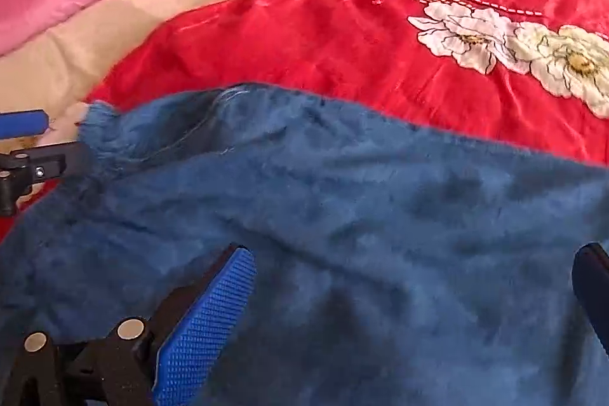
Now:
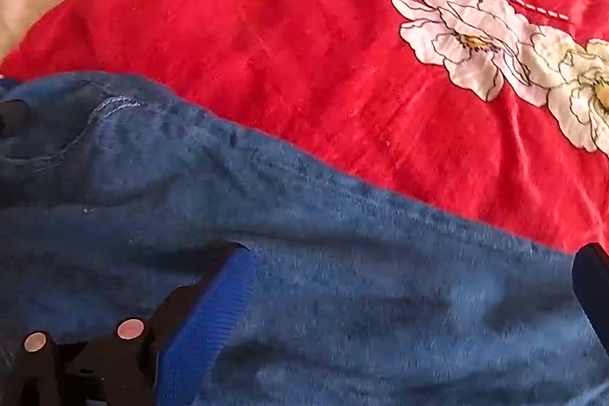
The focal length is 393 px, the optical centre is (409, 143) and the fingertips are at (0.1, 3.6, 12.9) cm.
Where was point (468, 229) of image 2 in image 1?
[484, 144]
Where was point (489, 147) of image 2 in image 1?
[492, 100]
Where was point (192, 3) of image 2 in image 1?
[261, 34]
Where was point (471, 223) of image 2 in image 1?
[486, 141]
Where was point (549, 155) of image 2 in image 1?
[536, 102]
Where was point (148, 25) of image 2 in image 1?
[232, 51]
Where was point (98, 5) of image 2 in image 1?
[183, 41]
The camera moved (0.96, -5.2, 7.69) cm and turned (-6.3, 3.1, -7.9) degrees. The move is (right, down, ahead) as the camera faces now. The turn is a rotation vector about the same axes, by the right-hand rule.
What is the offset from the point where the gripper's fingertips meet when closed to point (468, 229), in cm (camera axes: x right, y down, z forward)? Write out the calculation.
Same point in image 1: (484, 144)
Lens distortion: small
With the camera's turn undone = (484, 144) rotated by (6.3, -3.1, 7.9) degrees = (465, 110)
Parallax in y = 110 - 229 = -119 px
Pixels from centre = 110 - 143 = -33 px
Depth = (focal length · move down - pixels from centre · move ahead) / parallax = (393 · (-5.2) - (-33) · 7.69) / (-119) = (-2043.6 - (-253.77)) / (-119) = -1789.83 / (-119) = 15.0 cm
Right of the camera = (x - centre x) · depth / focal length = (468 - 409) · 15.0 / 393 = 2.3 cm
Down from the camera = (y - centre y) · depth / focal length = (229 - 143) · 15.0 / 393 = 3.3 cm
Offset = (right, down, depth) - fingertips = (2.3, 3.3, 15.0) - (0.1, 3.6, 12.9) = (2.2, -0.3, 2.1) cm
Between the fingers? no
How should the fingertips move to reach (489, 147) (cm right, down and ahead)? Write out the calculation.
Same point in image 1: (492, 100)
Lens distortion: small
With the camera's turn undone = (492, 100) rotated by (6.3, -3.1, 7.9) degrees = (479, 67)
Parallax in y = 67 - 147 = -80 px
Pixels from centre = 67 - 143 = -76 px
Depth = (focal length · move down - pixels from centre · move ahead) / parallax = (393 · (-5.2) - (-76) · 7.69) / (-80) = (-2043.6 - (-584.44)) / (-80) = -1459.16 / (-80) = 18.2 cm
Right of the camera = (x - centre x) · depth / focal length = (489 - 409) · 18.2 / 393 = 3.7 cm
Down from the camera = (y - centre y) · depth / focal length = (147 - 143) · 18.2 / 393 = 0.2 cm
Offset = (right, down, depth) - fingertips = (3.7, 0.2, 18.2) - (0.1, 3.6, 12.9) = (3.6, -3.4, 5.3) cm
Between the fingers? no
